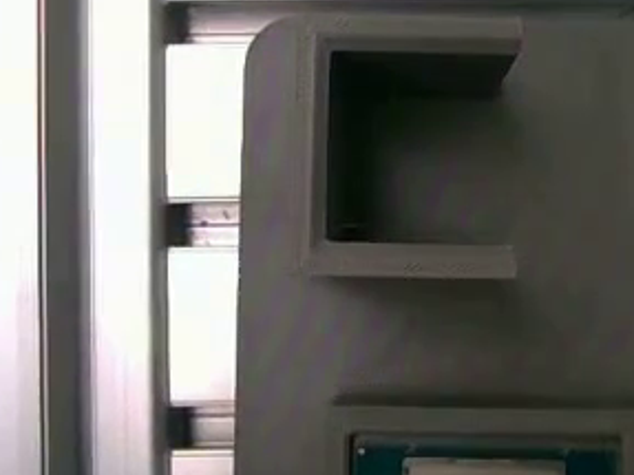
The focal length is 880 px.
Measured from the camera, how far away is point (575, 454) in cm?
15.1

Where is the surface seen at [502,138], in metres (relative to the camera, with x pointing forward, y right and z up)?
(0.165, 0.036, 0.019)

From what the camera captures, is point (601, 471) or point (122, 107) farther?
point (122, 107)

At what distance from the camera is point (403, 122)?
0.548 feet

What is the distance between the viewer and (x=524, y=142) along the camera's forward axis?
0.539 feet

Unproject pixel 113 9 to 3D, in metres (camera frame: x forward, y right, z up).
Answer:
(0.177, -0.040, 0.045)

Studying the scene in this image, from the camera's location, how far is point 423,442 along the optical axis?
0.15 metres

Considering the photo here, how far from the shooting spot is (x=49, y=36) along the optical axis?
0.18m

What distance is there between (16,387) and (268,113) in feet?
0.24

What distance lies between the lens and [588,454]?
0.15 metres

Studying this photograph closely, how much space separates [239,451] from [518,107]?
0.08 metres

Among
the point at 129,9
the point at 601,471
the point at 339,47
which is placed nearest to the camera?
the point at 339,47

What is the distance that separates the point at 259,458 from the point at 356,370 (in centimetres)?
2.5

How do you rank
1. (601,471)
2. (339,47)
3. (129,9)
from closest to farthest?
(339,47) < (601,471) < (129,9)

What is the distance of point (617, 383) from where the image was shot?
162 millimetres

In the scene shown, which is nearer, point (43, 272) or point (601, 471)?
point (601, 471)

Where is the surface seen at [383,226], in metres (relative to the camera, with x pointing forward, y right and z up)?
(0.167, 0.013, 0.002)

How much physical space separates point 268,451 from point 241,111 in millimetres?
66

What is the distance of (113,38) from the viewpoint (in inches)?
6.98

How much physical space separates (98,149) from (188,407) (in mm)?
54

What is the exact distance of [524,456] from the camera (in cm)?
15.2

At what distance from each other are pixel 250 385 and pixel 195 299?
0.068 ft

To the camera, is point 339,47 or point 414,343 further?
point 414,343
